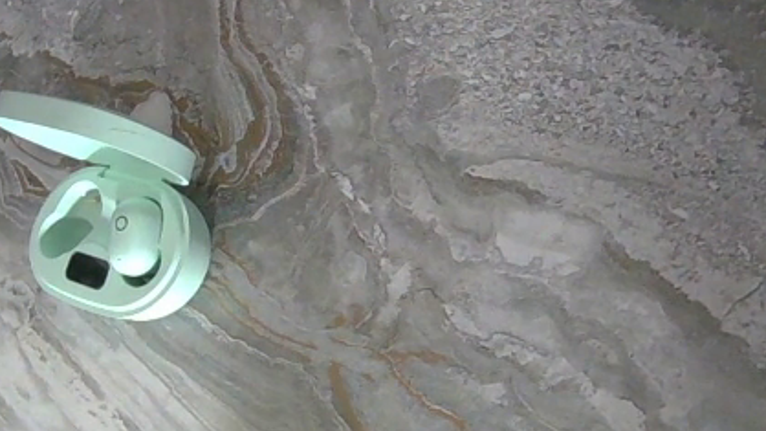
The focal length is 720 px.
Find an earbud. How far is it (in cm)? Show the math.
Location: (134, 248)
Edge pixels: (131, 276), (139, 198)
Size in pixels = sqrt((139 - 131)^2 + (276 - 198)^2) = 78 px
True size ≈ 2.1 cm
Depth = focal length * true size / size in pixels = 720 * 2.1 / 78 = 19.4 cm
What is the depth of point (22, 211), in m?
0.244
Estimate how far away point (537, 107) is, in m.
0.182
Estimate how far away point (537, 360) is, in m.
0.164
